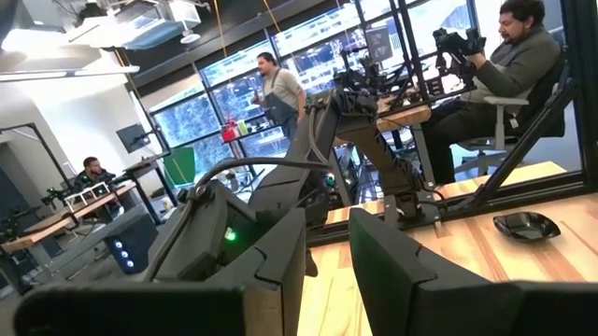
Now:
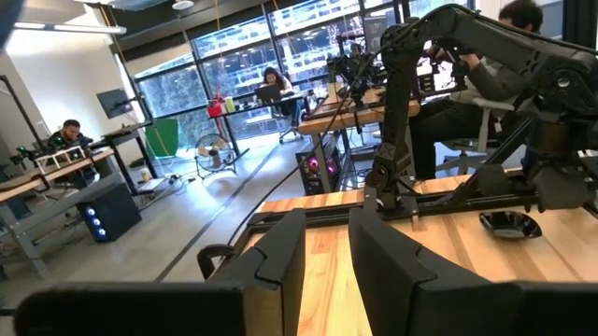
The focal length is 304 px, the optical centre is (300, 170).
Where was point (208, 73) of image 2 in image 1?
[219, 99]
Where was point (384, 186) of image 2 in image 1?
[402, 194]
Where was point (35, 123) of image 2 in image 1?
[62, 164]
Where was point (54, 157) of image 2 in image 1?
[81, 195]
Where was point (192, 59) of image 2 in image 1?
[202, 88]
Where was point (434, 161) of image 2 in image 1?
[452, 163]
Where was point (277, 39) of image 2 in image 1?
[282, 60]
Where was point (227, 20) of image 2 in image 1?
[233, 47]
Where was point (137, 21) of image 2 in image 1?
[149, 58]
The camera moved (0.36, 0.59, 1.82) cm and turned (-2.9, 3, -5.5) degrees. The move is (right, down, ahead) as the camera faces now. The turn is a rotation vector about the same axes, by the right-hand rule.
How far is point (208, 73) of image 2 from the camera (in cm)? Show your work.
Match in image 1: (219, 99)
Lens distortion: small
With the camera's turn undone = (219, 99) rotated by (2.9, -3, 5.5) degrees = (209, 73)
Shift in x = 209 - 208 = 1 px, too small to triangulate
Depth ≈ 478.7 cm
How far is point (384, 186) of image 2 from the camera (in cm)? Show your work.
Match in image 1: (402, 194)
Lens distortion: small
With the camera's turn undone = (402, 194) rotated by (2.9, -3, 5.5) degrees = (382, 187)
Shift in x = 382 - 384 = -2 px, too small to triangulate
Depth ≈ 69.4 cm
